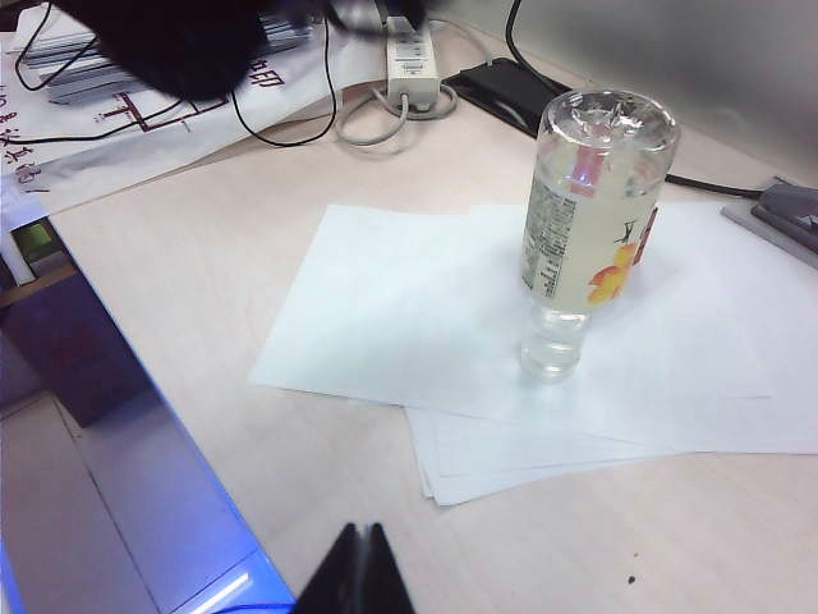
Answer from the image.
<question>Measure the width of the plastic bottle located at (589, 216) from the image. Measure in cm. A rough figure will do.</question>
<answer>Approx. 6 cm.</answer>
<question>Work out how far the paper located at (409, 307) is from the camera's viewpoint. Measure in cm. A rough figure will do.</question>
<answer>Approx. 47 cm.</answer>
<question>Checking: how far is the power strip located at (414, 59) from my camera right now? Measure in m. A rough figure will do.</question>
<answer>Approx. 0.67 m.</answer>
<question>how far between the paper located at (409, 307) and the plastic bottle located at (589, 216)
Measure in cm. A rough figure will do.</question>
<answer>Approx. 21 cm.</answer>
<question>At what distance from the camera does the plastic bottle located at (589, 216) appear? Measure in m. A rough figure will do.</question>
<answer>Approx. 0.29 m.</answer>
